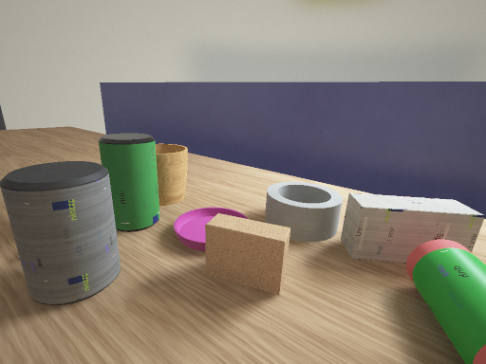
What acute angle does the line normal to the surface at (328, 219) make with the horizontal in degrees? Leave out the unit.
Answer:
0
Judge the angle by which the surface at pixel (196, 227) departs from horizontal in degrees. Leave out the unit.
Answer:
0
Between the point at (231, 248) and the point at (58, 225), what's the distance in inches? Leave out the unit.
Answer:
5.5
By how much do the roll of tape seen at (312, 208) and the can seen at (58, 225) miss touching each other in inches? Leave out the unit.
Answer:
7.5
